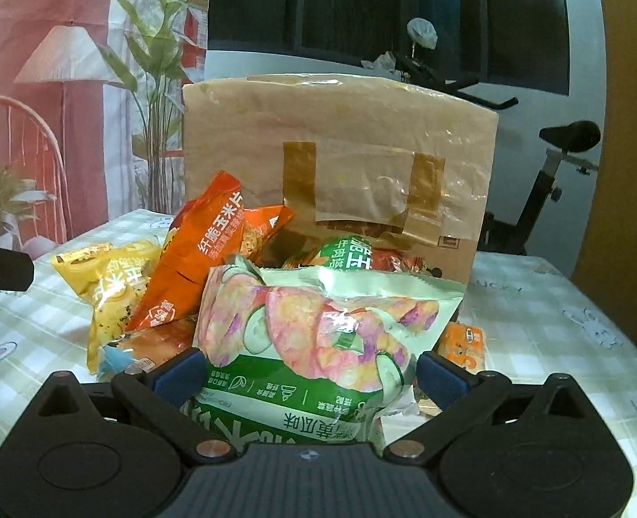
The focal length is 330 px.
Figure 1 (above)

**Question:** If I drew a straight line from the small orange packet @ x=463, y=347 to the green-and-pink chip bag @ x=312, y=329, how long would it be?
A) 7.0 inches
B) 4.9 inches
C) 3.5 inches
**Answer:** A)

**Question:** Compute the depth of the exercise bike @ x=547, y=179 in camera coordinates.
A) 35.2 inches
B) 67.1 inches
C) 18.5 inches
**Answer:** A)

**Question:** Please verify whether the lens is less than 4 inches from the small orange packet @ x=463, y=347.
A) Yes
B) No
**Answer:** B)

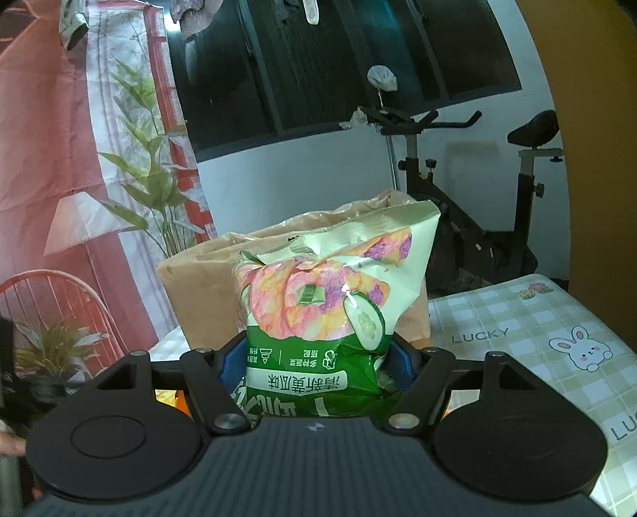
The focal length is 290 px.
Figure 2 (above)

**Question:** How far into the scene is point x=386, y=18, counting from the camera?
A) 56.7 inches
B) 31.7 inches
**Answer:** A)

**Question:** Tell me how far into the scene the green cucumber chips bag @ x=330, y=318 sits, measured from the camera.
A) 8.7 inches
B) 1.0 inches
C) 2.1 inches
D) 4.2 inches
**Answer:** D)

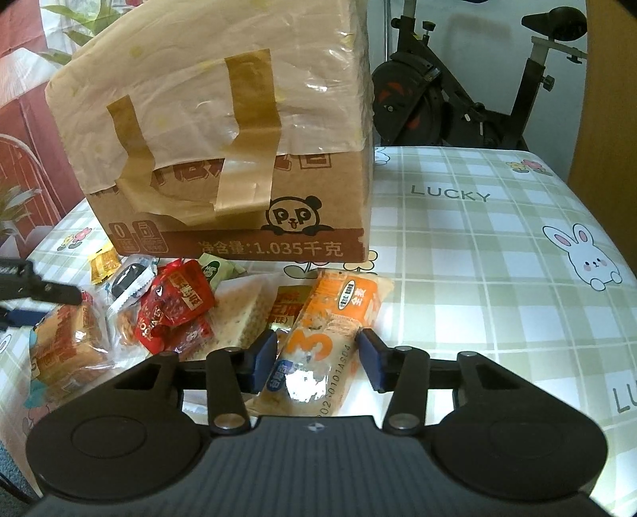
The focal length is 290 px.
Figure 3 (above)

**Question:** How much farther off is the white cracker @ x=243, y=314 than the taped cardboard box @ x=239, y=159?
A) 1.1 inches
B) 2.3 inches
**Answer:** A)

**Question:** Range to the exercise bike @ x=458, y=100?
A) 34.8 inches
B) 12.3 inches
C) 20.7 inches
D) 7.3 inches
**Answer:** A)

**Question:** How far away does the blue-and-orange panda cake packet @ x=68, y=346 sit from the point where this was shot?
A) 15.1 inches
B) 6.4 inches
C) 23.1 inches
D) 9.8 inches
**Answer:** B)

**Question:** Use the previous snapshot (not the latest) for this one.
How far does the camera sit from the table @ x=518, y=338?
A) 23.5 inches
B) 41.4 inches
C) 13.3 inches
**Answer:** C)

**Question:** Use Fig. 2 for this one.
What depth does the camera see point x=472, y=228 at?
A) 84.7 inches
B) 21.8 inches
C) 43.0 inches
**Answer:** C)

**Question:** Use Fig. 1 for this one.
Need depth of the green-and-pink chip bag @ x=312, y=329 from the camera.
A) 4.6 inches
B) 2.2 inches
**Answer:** A)

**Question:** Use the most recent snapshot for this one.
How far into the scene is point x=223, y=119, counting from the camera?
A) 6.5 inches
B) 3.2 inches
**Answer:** A)

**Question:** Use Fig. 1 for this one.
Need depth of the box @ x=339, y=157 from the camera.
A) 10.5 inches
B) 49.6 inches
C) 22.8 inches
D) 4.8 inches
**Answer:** A)

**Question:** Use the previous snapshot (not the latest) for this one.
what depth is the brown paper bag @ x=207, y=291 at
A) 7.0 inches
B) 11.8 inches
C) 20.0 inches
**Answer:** B)

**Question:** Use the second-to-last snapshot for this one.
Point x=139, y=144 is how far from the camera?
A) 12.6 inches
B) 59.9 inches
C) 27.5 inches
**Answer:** C)

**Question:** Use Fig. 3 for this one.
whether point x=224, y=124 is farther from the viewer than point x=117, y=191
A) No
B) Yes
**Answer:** A)

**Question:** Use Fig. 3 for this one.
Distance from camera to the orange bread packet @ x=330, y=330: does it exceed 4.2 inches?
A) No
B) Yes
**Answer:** B)

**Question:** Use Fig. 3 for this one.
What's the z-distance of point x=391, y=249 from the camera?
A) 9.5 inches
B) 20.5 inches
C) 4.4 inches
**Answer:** A)

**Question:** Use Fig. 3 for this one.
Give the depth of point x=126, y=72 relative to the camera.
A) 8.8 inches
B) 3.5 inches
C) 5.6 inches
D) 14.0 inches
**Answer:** C)

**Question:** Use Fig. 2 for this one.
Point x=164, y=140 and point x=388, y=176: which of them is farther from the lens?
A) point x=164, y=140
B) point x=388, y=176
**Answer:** B)

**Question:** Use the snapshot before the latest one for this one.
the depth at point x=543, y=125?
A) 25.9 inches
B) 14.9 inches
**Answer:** A)

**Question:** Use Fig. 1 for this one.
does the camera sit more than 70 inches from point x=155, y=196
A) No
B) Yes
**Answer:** A)

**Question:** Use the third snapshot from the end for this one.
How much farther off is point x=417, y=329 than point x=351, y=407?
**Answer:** 0.9 inches.

